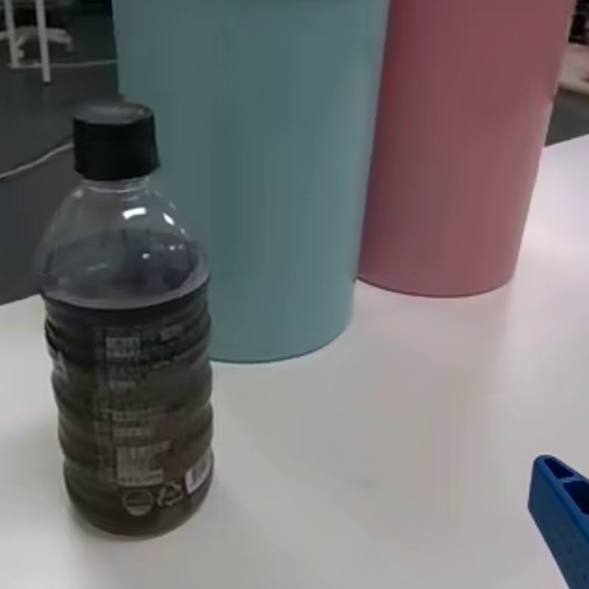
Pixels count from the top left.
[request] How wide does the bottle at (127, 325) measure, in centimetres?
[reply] 6.3 cm
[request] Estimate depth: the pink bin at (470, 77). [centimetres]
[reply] 45.2 cm
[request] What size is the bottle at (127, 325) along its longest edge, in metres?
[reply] 0.184 m
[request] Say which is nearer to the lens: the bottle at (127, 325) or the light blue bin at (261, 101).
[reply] the bottle
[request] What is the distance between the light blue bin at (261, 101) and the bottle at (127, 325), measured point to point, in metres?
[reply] 0.153 m
